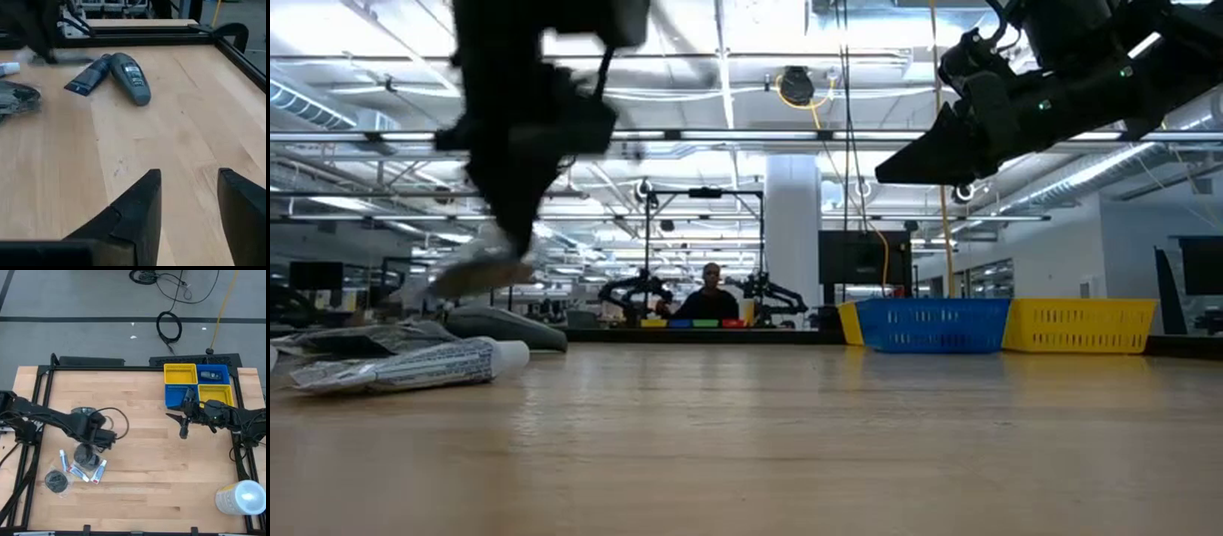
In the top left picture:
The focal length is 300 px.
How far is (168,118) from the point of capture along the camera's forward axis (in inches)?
16.86

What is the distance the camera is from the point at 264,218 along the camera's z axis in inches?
2.56

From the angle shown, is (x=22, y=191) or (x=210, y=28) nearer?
(x=22, y=191)

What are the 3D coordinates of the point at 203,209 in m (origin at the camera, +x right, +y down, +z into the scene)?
(0.073, 0.079, 0.300)

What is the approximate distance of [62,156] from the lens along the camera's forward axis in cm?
35.8

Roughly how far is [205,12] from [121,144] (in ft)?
11.697

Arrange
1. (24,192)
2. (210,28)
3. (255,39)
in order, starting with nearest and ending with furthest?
(24,192)
(210,28)
(255,39)

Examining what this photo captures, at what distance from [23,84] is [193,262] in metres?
0.363

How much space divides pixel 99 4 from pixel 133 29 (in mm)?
1605

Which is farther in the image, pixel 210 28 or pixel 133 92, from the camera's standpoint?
pixel 210 28

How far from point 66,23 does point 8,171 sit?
1.298 feet

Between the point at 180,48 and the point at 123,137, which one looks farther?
the point at 180,48

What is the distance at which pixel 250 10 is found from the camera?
155.31 inches

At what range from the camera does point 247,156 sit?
14.36 inches

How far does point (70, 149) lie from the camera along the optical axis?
0.369 m

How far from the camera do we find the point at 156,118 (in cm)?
42.7

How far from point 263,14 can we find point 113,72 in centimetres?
414.1

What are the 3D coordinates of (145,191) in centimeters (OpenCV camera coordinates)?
(0.4, 1.7, 8.4)

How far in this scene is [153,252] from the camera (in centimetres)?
8.1

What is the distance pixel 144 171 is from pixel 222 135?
0.434 feet

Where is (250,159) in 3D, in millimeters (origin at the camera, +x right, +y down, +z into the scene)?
(148, 34, 360)

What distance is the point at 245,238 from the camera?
77 millimetres

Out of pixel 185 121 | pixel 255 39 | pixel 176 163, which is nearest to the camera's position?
pixel 176 163
